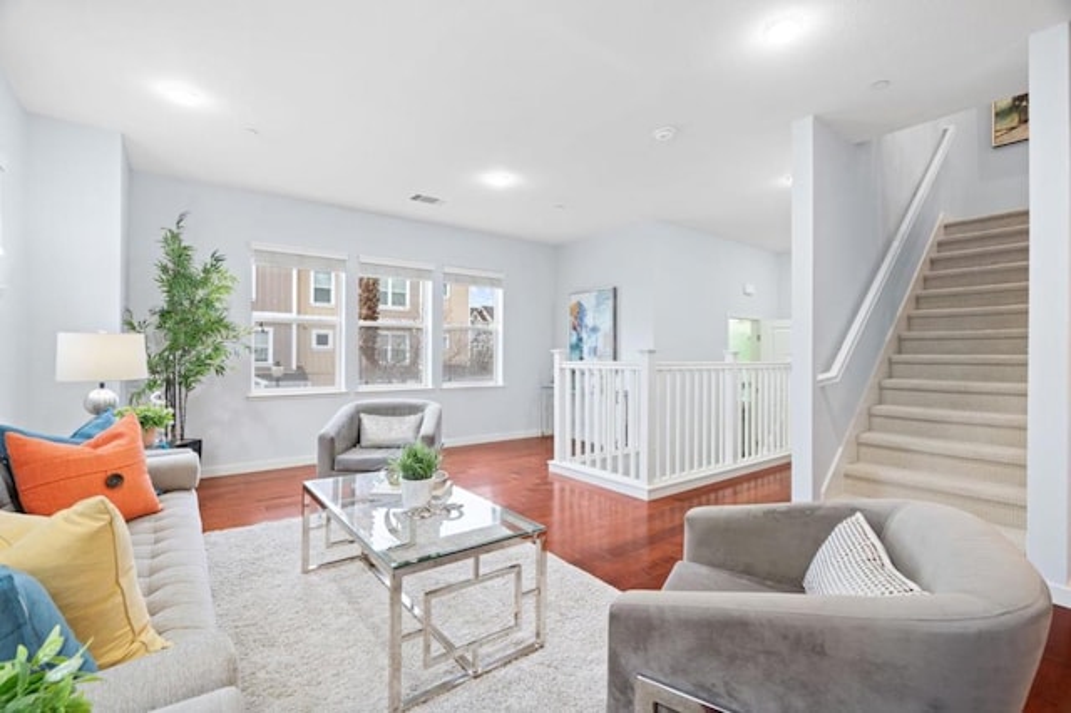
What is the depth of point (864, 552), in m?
1.294
